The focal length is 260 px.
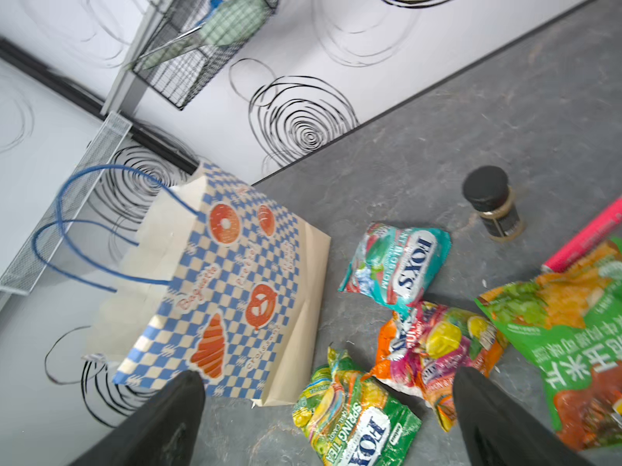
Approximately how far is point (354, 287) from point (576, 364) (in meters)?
0.24

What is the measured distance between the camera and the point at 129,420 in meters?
0.07

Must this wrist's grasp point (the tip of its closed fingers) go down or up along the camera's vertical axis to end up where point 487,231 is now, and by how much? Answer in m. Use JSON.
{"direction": "up", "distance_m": 0.052}

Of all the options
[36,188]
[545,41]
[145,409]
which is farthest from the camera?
[36,188]

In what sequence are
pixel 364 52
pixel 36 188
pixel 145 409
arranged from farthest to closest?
pixel 36 188
pixel 364 52
pixel 145 409

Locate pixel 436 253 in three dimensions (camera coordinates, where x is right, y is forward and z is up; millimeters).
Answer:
(171, 343, -27)

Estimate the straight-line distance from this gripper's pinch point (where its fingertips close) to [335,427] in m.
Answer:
0.29

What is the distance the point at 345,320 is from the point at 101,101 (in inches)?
34.62

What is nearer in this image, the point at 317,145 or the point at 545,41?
the point at 545,41

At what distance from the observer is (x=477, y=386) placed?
7.6cm

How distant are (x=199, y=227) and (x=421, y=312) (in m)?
0.27

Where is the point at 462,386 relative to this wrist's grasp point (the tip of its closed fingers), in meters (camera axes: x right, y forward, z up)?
(0.046, -0.010, 0.002)

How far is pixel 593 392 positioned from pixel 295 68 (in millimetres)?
666

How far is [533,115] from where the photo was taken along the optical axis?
34.5cm

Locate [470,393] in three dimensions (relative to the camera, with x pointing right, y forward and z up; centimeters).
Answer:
(5.1, 8.0, -4.8)

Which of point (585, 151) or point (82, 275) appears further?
point (82, 275)

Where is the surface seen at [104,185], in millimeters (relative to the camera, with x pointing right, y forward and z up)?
(-576, 768, 125)

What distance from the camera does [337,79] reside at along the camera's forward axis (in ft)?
1.93

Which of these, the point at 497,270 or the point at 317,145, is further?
the point at 317,145

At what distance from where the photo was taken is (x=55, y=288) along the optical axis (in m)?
0.66

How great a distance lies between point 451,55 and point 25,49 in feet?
3.24

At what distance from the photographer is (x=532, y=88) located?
362 mm

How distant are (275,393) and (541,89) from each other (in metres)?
0.56

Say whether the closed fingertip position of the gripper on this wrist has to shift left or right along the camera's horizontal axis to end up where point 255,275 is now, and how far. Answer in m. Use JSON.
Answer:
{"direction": "left", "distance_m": 0.076}

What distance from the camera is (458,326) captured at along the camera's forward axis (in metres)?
0.27

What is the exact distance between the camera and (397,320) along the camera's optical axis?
1.127 ft

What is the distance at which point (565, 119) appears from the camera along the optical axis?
314 mm
